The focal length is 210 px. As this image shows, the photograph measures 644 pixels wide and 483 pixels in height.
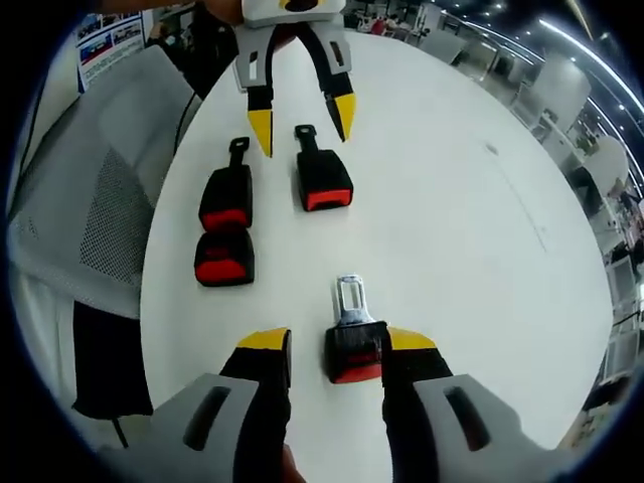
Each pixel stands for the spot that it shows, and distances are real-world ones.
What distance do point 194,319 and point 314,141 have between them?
252 mm

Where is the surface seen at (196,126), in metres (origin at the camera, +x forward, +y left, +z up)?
(0.291, 0.238, 0.209)

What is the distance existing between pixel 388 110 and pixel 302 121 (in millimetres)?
181

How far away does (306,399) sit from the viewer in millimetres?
138

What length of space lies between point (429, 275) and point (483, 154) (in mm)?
354

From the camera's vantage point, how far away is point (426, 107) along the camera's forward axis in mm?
388

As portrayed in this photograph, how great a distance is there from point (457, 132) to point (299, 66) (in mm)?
456

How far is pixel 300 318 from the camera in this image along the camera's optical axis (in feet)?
0.563

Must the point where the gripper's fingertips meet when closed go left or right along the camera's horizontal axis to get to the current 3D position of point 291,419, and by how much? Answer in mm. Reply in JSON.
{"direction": "left", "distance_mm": 34}

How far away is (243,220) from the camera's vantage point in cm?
18.7

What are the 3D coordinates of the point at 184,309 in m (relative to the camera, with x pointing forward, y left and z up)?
(0.159, 0.134, -0.063)

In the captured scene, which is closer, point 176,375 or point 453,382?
point 453,382

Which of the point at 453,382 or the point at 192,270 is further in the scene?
the point at 192,270

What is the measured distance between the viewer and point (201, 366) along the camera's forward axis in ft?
0.453

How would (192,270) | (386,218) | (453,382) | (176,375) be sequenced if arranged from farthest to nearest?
(386,218), (192,270), (176,375), (453,382)

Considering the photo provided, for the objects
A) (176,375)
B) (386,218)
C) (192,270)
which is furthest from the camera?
(386,218)

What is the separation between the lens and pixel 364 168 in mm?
267

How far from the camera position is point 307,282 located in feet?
0.615

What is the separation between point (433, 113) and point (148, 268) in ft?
1.903

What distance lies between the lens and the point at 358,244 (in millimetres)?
212

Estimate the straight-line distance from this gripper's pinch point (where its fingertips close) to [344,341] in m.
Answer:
0.021

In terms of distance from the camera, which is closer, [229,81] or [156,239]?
[156,239]

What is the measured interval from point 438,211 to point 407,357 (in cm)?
22.0

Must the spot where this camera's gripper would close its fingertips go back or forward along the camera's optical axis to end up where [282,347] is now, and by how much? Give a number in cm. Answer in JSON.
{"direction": "back", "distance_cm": 3.8}

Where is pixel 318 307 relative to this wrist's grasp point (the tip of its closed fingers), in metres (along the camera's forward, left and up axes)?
(0.052, 0.012, 0.005)

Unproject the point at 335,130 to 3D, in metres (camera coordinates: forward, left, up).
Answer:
(0.301, -0.011, 0.174)

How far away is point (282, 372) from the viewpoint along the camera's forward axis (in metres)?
0.071
